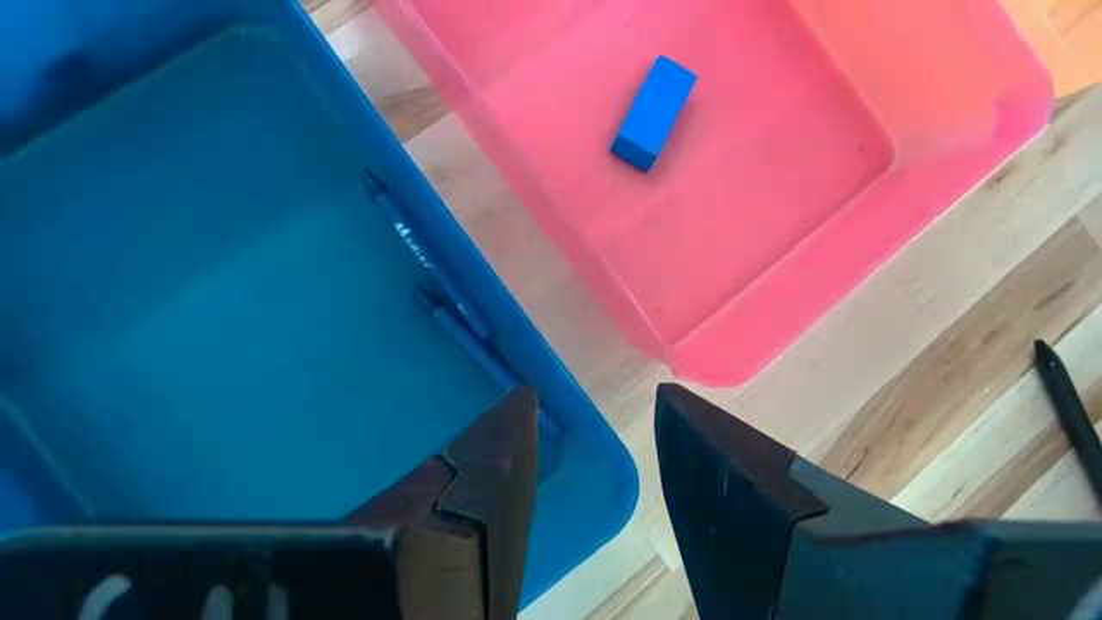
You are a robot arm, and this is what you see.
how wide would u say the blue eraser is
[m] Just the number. 0.021
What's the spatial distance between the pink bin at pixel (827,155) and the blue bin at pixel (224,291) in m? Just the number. 0.279
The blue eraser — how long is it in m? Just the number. 0.050
